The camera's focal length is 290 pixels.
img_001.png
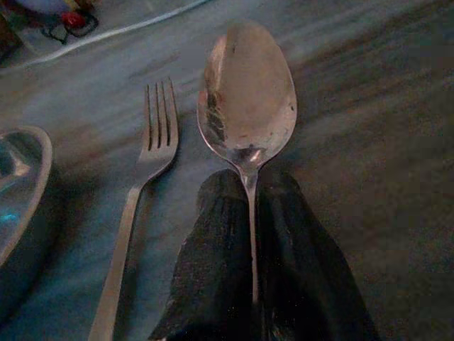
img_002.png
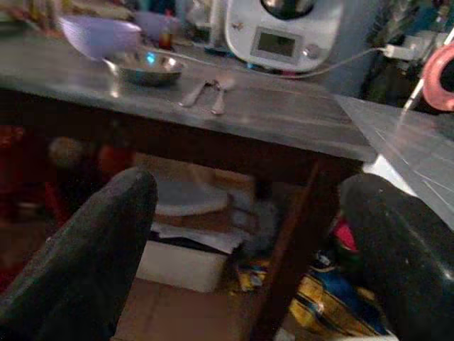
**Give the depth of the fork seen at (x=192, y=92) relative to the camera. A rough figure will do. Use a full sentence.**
In camera coordinates, the fork seen at (x=192, y=92) has a depth of 455 millimetres.

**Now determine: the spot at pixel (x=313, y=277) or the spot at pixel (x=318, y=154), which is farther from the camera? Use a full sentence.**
Comparing the spot at pixel (x=313, y=277) with the spot at pixel (x=318, y=154), the object at greater depth is the spot at pixel (x=313, y=277).

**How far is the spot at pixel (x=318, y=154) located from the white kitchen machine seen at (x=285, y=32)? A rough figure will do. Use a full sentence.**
The real-world distance between the spot at pixel (x=318, y=154) and the white kitchen machine seen at (x=285, y=32) is approximately 442 millimetres.

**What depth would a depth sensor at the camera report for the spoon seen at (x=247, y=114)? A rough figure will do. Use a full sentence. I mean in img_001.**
The camera is separated from the spoon seen at (x=247, y=114) by 118 millimetres.

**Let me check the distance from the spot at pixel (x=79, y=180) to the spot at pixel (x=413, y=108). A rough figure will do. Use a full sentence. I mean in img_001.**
The spot at pixel (x=79, y=180) and the spot at pixel (x=413, y=108) sit about 154 millimetres from each other.

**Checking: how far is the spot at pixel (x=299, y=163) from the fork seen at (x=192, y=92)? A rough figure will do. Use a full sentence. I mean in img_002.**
Measured point to point, the spot at pixel (x=299, y=163) and the fork seen at (x=192, y=92) are 200 millimetres apart.

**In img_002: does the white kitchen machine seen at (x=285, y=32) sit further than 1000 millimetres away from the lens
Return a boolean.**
false

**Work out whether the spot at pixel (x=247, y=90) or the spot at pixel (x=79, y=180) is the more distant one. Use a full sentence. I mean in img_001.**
Ranking the spot at pixel (x=247, y=90) and the spot at pixel (x=79, y=180) by depth, the farther comes out as the spot at pixel (x=79, y=180).

